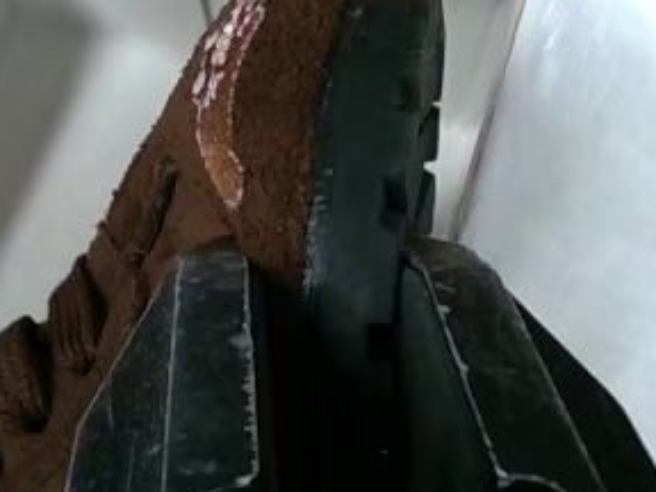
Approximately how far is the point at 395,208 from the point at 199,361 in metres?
0.030

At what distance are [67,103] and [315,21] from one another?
0.149 m

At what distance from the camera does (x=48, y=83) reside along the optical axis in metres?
0.235

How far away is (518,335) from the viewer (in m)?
0.077

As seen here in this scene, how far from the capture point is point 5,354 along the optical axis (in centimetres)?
12.9

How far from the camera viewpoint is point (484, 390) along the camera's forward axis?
6.8 centimetres

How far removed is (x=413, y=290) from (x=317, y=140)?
0.018 m

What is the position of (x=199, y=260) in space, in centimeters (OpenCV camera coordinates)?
(-1.3, 0.2, 9.0)

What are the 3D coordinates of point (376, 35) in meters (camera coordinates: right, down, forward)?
(0.005, -0.023, 0.101)

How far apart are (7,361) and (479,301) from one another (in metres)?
0.077

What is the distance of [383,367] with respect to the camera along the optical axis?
8.6 centimetres

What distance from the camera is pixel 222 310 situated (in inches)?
3.07

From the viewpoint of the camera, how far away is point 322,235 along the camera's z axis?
88 mm

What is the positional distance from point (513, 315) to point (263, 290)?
0.023 metres

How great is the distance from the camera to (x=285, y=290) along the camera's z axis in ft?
0.286

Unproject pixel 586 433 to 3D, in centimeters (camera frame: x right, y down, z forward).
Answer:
(1.9, 1.4, 6.9)

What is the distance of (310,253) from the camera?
0.088 meters

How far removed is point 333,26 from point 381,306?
34mm
